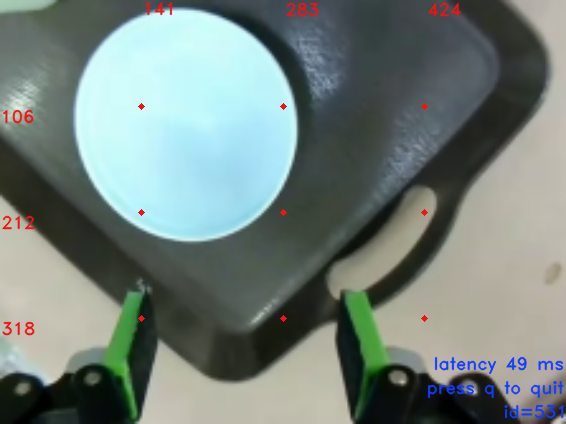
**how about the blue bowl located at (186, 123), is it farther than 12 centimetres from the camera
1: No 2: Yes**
2: Yes

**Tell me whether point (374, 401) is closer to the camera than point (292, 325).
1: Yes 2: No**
1: Yes

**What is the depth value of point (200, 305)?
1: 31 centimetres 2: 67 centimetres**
1: 31 centimetres

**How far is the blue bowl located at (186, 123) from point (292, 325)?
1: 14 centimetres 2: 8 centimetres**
1: 14 centimetres

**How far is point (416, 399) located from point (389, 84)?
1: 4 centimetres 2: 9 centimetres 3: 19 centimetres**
3: 19 centimetres

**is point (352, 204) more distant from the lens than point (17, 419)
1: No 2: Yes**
2: Yes

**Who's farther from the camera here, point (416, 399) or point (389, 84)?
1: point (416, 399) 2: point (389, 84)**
2: point (389, 84)

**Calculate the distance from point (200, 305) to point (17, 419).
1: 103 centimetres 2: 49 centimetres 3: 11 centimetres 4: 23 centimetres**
4: 23 centimetres

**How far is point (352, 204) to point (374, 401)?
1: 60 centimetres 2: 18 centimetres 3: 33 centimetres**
2: 18 centimetres

